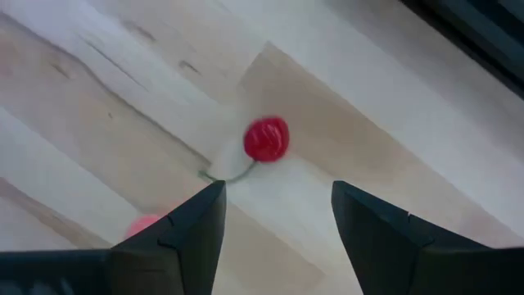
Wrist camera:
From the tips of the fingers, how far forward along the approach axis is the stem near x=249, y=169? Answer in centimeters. approximately 4.8 cm
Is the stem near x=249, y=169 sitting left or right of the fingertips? left
